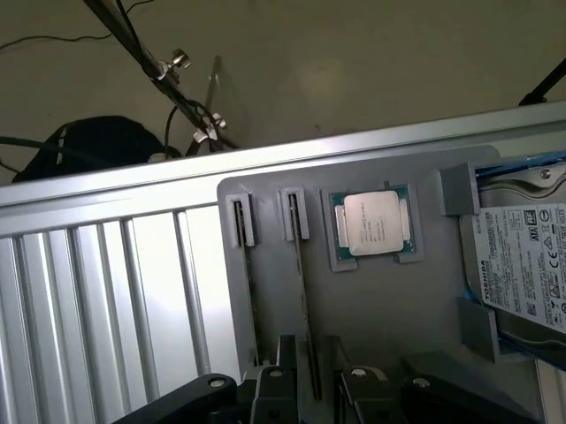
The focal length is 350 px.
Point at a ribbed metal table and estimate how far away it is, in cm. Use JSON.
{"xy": [116, 300], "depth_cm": 25.3}
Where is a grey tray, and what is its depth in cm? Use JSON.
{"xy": [379, 310], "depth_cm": 24.8}
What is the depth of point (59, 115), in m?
1.103
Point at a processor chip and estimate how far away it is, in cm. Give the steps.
Position in the image: (372, 223)
Edges: (369, 192), (377, 253)
Size in pixels = sqrt((377 - 369)^2 + (253 - 192)^2) = 62 px
Physical size ≈ 4.2 cm
Depth = focal length * physical size / size in pixels = 350 * 4.2 / 62 = 23.7 cm
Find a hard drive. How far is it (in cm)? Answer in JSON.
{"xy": [522, 256], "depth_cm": 18.4}
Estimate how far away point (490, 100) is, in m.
1.128
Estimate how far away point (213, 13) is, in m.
1.128
